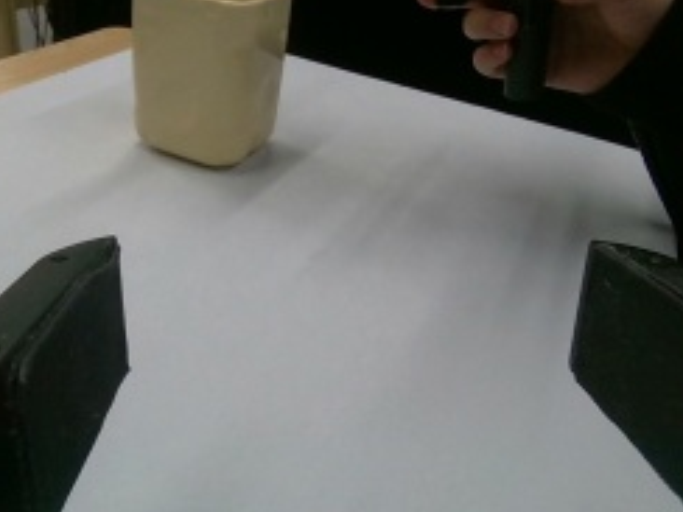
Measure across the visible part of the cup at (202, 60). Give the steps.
Physical size: about 9.5 cm
Edges: (133, 51), (280, 72)
Size in pixels = sqrt((280 - 133)^2 + (72 - 51)^2) = 148 px
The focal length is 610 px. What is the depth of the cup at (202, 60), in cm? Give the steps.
Depth = focal length * physical size / size in pixels = 610 * 9.5 / 148 = 39.2 cm
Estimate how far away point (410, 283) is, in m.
0.337
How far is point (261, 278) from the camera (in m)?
0.325
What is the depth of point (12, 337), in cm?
6.8
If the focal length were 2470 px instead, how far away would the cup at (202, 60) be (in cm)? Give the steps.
Depth = focal length * physical size / size in pixels = 2470 * 9.5 / 148 = 158.5 cm
